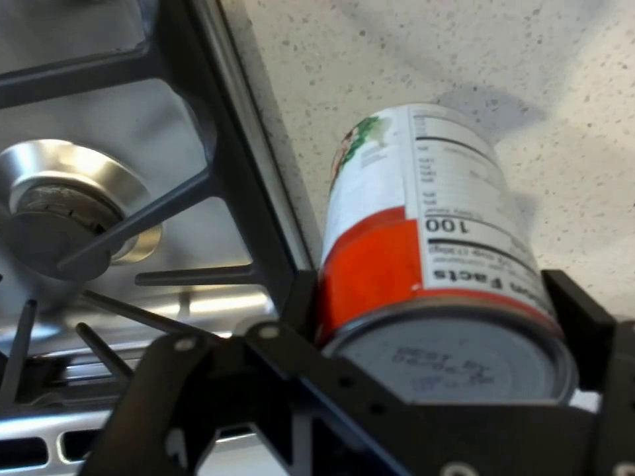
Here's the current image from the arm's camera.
From the viewpoint of this photo, the spot at 370,148 is 6.8 inches away.
From the camera's viewpoint, the closer of the spot at 331,391 and the spot at 499,307 is the spot at 331,391.
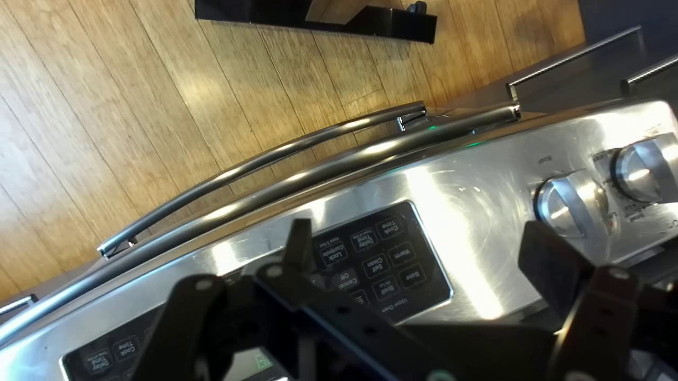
From the viewpoint of this photo, the spot at 416,111 is 28.1 inches away.
From the camera's viewpoint, the closer of the spot at 442,328 and the spot at 623,55 is the spot at 442,328.
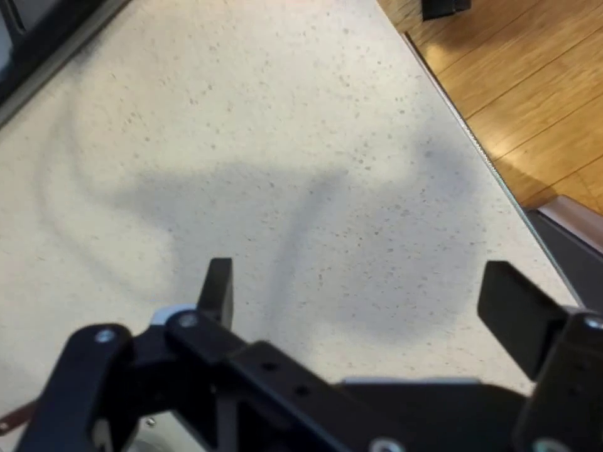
From the viewpoint of this photo, the spot at 360,343 is 17.1 inches away.
From the camera's viewpoint, the closer of the spot at 466,343 and the spot at 315,403 is the spot at 315,403.
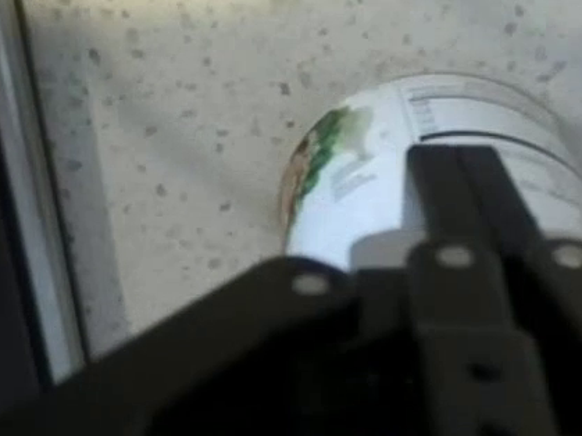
From the viewpoint of this photo, the spot at 0,27 is 8.1 inches away.
From the camera's viewpoint, the closer of the spot at 486,271 and the spot at 507,117 is the spot at 486,271.
